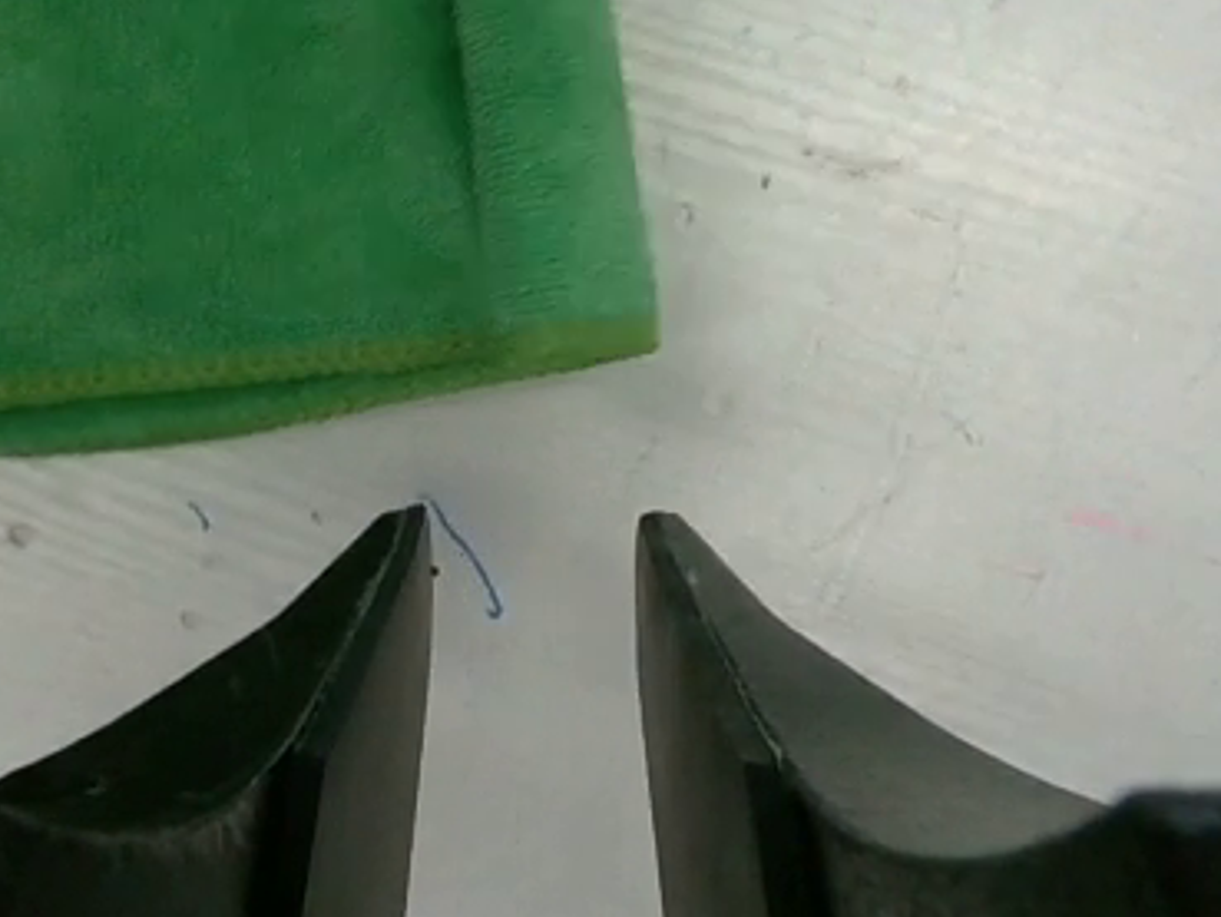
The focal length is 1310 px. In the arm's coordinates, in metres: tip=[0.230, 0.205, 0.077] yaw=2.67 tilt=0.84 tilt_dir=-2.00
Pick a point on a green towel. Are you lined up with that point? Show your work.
Green towel: pixel (34, 18)
Where the gripper would land if it went straight down: (556, 480)
Offset right in the image ≈ -0.078 m
Offset up in the image ≈ 0.072 m
Image right, in the arm's axes = (cos(yaw), sin(yaw)) = (cos(2.67), sin(2.67)) = (-0.891, 0.454)
Image up, in the arm's axes = (-sin(yaw), cos(yaw)) = (-0.454, -0.891)
Move = offset right × image right + offset up × image up = -0.078 × (-0.891, 0.454) + 0.072 × (-0.454, -0.891) = (0.037, -0.100) m
Goal = tip + move = (0.230, 0.205) + (0.037, -0.100) = (0.267, 0.105) m
Distance to move = √(0.037² + (-0.100)²) = 0.107 m
Lined up (within 0.02 m)? 0.107 ≥ 0.02, so no
